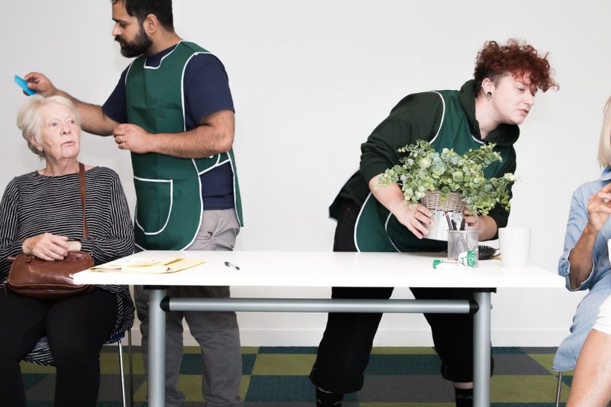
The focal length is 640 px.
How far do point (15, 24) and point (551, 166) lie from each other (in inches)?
120

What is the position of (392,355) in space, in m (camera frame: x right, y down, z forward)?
(0.48, 0.83, 3.49)

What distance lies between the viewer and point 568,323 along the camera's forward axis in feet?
12.1

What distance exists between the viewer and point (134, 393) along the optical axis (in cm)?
285

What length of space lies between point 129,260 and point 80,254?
0.22m

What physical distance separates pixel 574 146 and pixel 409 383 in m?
1.67

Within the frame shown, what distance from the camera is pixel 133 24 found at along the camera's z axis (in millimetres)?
2323

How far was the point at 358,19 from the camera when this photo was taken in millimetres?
3545

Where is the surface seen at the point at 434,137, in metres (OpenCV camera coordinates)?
(0.41, -0.21, 2.03)

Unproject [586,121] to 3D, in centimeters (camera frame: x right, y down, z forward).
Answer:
(158, -46, 357)

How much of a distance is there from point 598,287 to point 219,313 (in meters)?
1.24

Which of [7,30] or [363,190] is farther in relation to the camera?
[7,30]

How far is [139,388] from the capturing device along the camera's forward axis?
115 inches

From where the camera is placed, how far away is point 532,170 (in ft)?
11.8

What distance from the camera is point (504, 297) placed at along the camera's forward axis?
366 centimetres

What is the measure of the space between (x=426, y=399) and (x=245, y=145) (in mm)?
1660

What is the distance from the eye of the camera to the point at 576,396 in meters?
1.50

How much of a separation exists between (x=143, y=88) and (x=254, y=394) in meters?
1.38

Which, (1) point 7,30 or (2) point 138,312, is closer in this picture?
(2) point 138,312

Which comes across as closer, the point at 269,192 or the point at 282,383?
the point at 282,383

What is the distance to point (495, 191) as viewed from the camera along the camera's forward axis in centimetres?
173

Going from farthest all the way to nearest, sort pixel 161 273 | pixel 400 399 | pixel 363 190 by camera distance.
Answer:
pixel 400 399 → pixel 363 190 → pixel 161 273

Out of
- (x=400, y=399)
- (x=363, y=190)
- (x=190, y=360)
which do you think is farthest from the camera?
(x=190, y=360)
